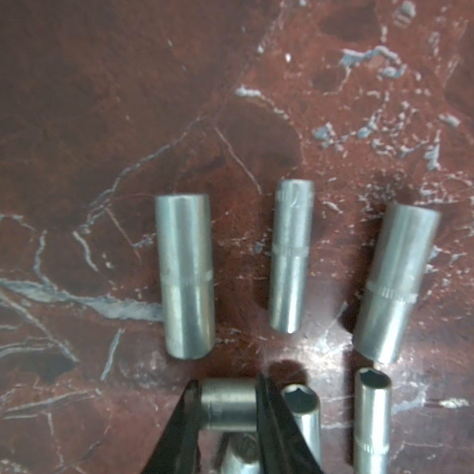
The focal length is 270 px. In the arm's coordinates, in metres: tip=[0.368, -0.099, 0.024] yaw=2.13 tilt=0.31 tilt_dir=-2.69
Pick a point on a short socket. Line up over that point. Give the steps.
Short socket: pixel (229, 408)
Going straight down, the gripper lands at: (229, 390)
Offset right in the image ≈ 0.000 m
Offset up in the image ≈ -0.002 m
Image right, in the arm's axes = (cos(yaw), sin(yaw)) = (cos(2.13), sin(2.13)) = (-0.531, 0.848)
Image up, in the arm's axes = (-sin(yaw), cos(yaw)) = (-0.848, -0.531)
Move = offset right · image right + offset up · image up = 0.000 · (-0.531, 0.848) + (-0.002) · (-0.848, -0.531) = (0.002, 0.001) m
New position = tip + move = (0.368, -0.099) + (0.002, 0.001) = (0.370, -0.098) m
Length of the move = √(0.002² + 0.001²) = 0.002 m
Lined up before the move (within 0.02 m)? 0.002 < 0.02, so yes
